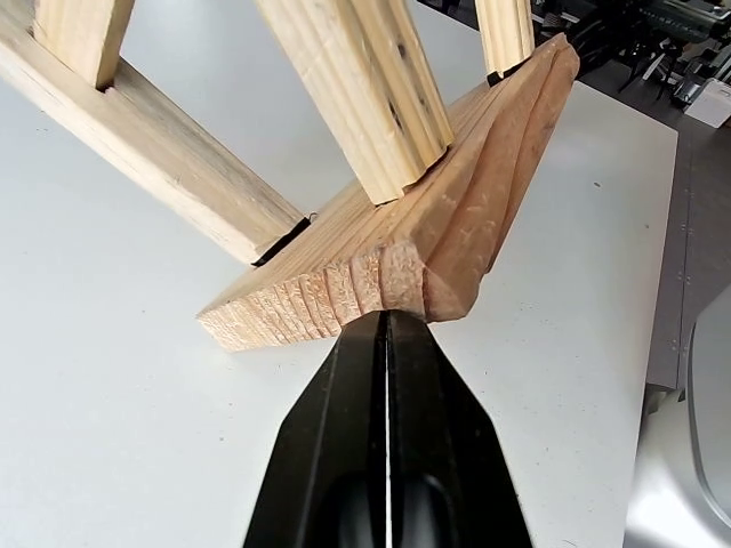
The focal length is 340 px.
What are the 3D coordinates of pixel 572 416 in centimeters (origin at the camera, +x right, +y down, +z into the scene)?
(11.1, 6.8, 19.8)

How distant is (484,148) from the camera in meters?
0.118

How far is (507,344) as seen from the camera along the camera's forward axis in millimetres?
215

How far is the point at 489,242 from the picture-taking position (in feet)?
0.354

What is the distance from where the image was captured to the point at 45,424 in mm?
137

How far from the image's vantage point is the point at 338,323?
0.114 metres

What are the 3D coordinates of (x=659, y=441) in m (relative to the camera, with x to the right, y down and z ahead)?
(0.161, 0.083, 0.198)

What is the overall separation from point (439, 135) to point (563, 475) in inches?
6.82

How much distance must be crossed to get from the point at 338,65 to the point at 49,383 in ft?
0.558

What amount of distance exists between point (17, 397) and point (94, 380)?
28 mm

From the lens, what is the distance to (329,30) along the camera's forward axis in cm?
9.2

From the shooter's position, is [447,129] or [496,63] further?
[496,63]

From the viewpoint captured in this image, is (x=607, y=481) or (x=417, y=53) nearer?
(x=417, y=53)

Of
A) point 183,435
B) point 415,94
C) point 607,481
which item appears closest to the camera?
point 415,94

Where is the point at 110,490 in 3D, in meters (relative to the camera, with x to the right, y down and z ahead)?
(-0.100, 0.073, 0.130)

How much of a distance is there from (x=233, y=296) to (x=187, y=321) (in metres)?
0.040

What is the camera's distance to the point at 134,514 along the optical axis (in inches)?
4.99

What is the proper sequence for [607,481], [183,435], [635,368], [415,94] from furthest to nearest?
[635,368] → [607,481] → [183,435] → [415,94]

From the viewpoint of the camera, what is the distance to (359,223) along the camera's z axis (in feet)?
0.379

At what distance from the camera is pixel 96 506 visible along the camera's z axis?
126 millimetres

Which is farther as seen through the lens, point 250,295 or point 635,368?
point 635,368

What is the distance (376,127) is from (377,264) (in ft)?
0.141

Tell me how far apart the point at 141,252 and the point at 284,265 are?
0.371 feet
